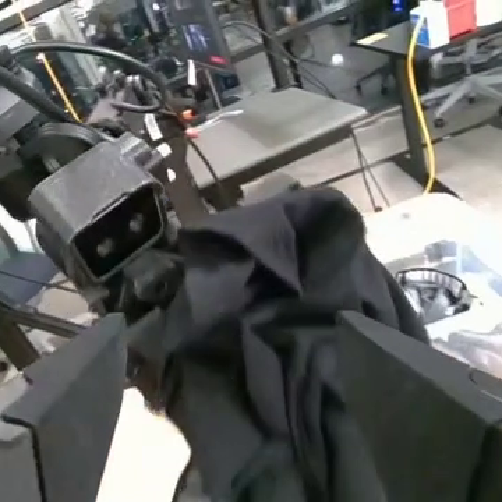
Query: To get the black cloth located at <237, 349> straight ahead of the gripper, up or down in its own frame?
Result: Down.
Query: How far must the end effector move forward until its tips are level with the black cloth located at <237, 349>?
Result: Approximately 0.07 metres.
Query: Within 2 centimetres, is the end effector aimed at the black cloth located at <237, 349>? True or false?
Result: False.
